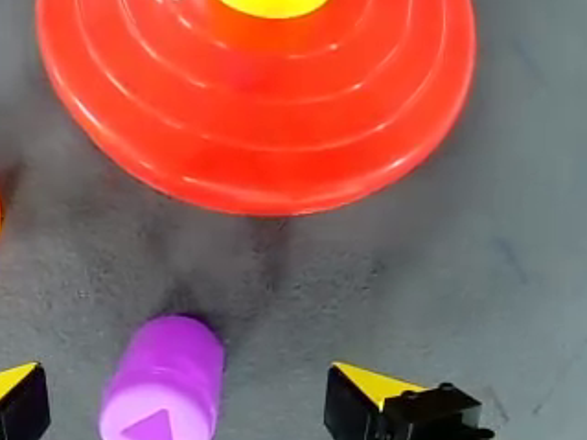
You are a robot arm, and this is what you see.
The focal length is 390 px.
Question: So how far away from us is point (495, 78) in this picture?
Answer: 15.0 centimeters

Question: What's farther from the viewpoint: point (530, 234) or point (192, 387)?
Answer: point (530, 234)

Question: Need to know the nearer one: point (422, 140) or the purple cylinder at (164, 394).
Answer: the purple cylinder at (164, 394)

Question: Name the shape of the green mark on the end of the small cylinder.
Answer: The mark on the end of the cylinder is purple, not green, and it is a triangle.

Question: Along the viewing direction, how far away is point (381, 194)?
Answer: 14.2 centimeters

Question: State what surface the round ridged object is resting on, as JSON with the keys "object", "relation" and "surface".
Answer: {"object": "red disc", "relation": "on", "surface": "grey surface"}

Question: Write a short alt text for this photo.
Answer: Red disc and purple cylinder near a gripper

